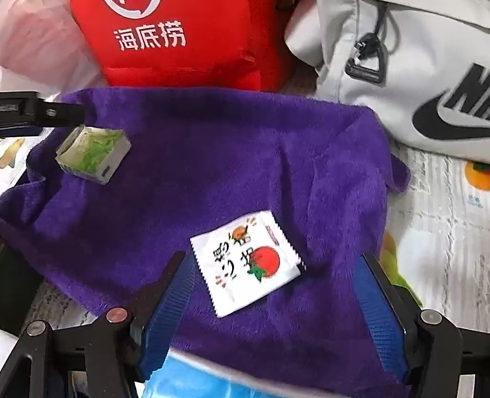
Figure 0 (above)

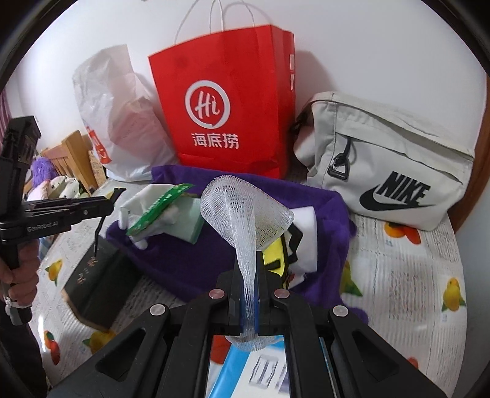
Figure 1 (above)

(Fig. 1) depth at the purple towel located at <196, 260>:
24.7 centimetres.
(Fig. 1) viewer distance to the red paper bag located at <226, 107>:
25.3 centimetres.
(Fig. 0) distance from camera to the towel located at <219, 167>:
25.0 centimetres.
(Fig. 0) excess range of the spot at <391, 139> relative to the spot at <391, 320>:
15.8 centimetres.
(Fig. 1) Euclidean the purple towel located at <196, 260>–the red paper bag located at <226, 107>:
22.7 centimetres.
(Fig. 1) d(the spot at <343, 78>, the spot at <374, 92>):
6.5 centimetres.
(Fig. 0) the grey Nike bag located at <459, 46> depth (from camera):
14.3 centimetres.
